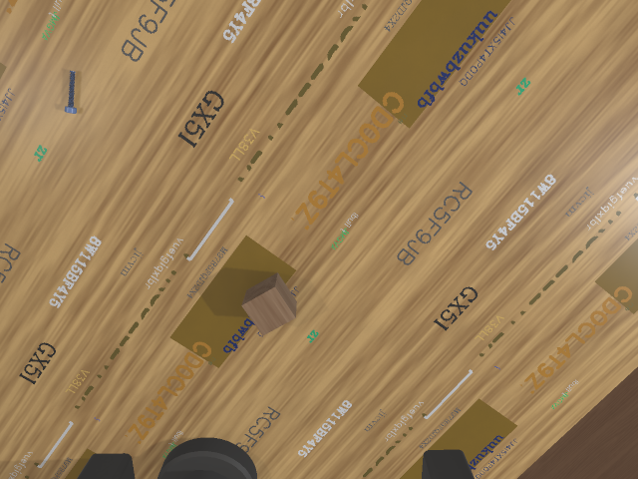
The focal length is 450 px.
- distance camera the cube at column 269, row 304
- From where the picture was taken, the cube at column 269, row 304 is about 34.0 centimetres away.
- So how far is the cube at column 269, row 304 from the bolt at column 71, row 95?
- A string stretched from the cube at column 269, row 304 to the bolt at column 71, row 95 would measure 20.7 centimetres.
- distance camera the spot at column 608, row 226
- The camera sees the spot at column 608, row 226 at a depth of 36.0 centimetres.
